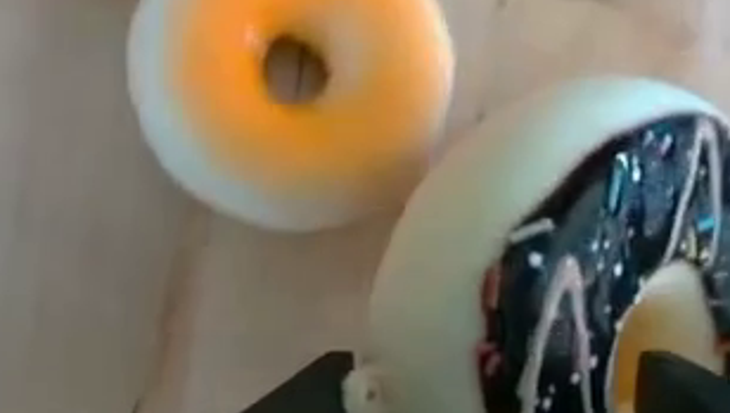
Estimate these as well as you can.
The chocolate donut at (567, 383) vs point (65, 262): is the first one nearer the camera?
Answer:
yes
What's the camera's distance to point (157, 231)? (in centimetres)
Answer:
12.9 centimetres
which is nearer, point (306, 383) or point (178, 67)
Answer:
point (306, 383)
Say the depth of point (558, 407). (in centimetres)
Answer:
9.7 centimetres
